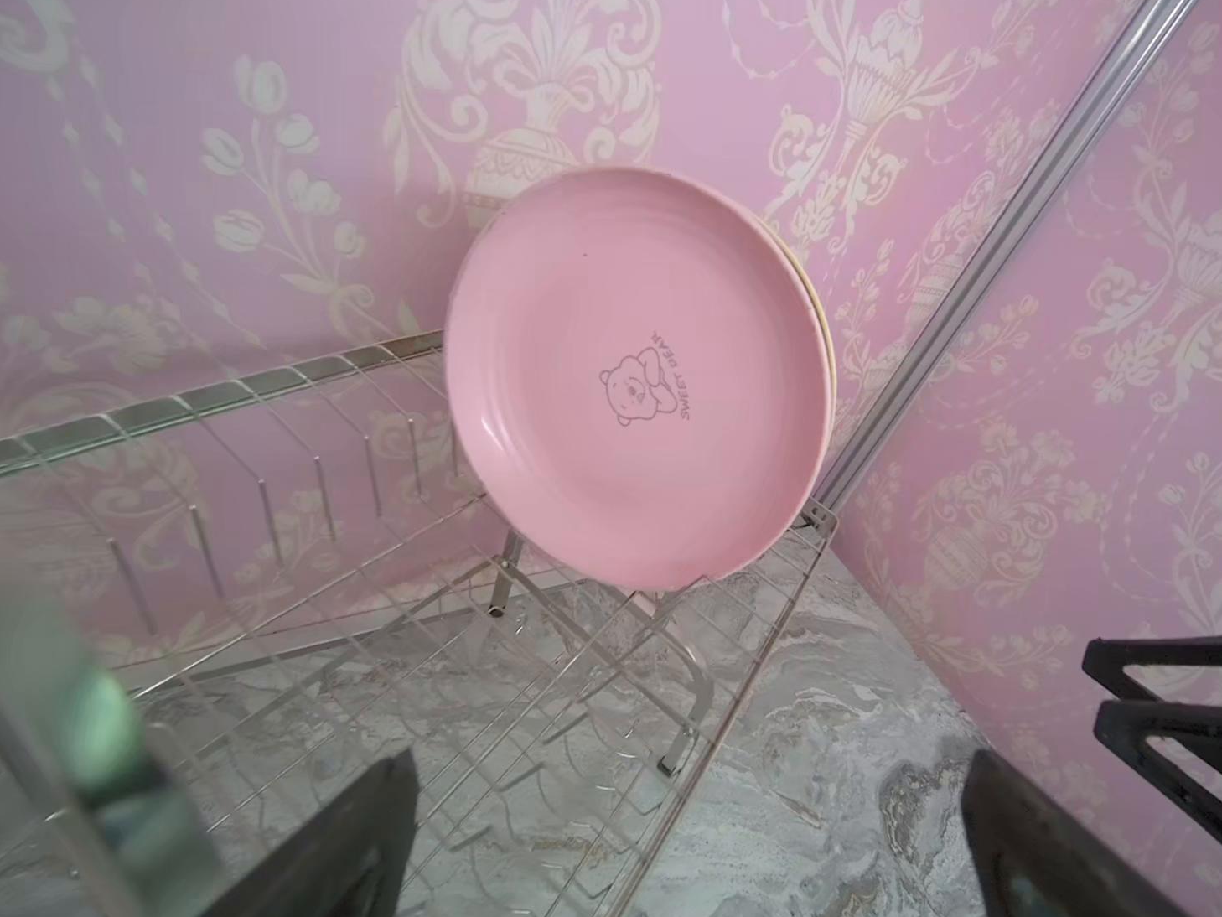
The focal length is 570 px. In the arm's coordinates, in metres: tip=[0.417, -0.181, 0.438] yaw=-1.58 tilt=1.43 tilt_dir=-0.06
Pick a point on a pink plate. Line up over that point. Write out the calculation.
Pink plate: at (637, 367)
Going straight down, the gripper lands: below the image
Error right in the image: about -0.009 m
Error up in the image: about 0.221 m
Image right, in the arm's axes = (cos(yaw), sin(yaw)) = (cos(-1.58), sin(-1.58)) = (-0.009, -1.000)
Image up, in the arm's axes = (-sin(yaw), cos(yaw)) = (1.000, -0.009)
Move = error right * image right + error up * image up = -0.009 * (-0.009, -1.000) + 0.221 * (1.000, -0.009) = (0.221, 0.007) m
Target = tip + move = (0.417, -0.181) + (0.221, 0.007) = (0.638, -0.174) m
Distance to move = sqrt(0.221^2 + 0.007^2) = 0.221 m
Lined up before moving (within 0.02 m)? 0.221 >= 0.02, so no
